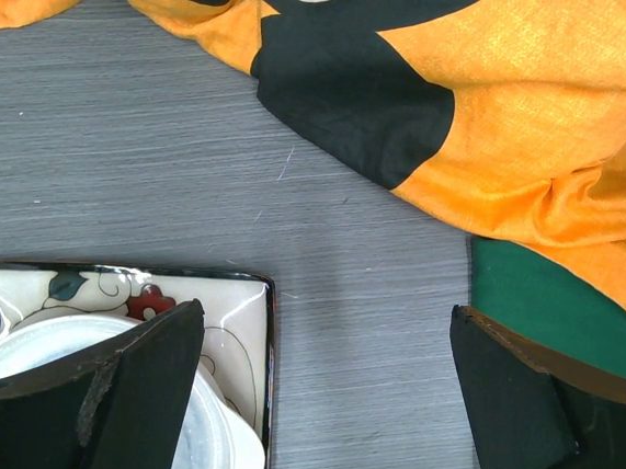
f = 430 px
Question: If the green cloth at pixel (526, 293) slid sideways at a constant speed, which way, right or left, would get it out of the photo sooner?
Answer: right

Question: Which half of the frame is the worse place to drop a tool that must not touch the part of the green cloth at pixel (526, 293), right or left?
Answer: right

